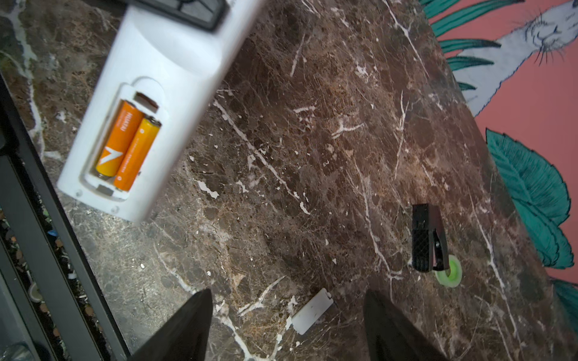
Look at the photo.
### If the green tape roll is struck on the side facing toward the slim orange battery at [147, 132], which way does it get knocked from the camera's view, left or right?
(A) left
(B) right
B

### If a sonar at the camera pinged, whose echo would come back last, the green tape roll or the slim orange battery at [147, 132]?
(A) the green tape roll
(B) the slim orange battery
A

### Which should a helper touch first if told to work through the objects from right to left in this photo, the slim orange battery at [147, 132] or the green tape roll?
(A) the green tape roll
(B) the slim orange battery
A

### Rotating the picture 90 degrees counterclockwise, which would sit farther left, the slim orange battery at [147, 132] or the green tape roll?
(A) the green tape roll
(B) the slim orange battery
B

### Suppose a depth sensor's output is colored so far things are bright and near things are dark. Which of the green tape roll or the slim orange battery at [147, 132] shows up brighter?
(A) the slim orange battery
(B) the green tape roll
B

